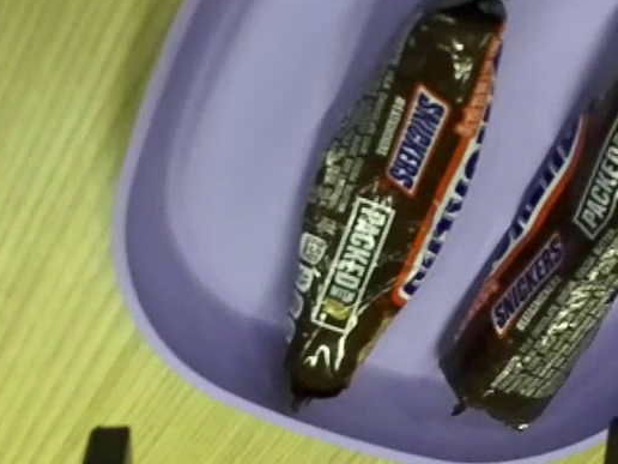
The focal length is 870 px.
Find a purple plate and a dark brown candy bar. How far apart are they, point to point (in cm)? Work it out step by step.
Purple plate: at (300, 0), depth ~ 22.2 cm
Dark brown candy bar: at (401, 156), depth ~ 21.5 cm
Gap in the image plane ~ 4.8 cm
Depth gap = 22.2 - 21.5 = 0.7 cm
Straight-line distance = sqrt(gap in the image plane**2 + depth gap**2) = sqrt(4.8**2 + 0.7**2) = 4.9 cm
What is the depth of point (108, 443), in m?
0.15
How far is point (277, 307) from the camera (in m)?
0.27
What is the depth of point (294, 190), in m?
0.25
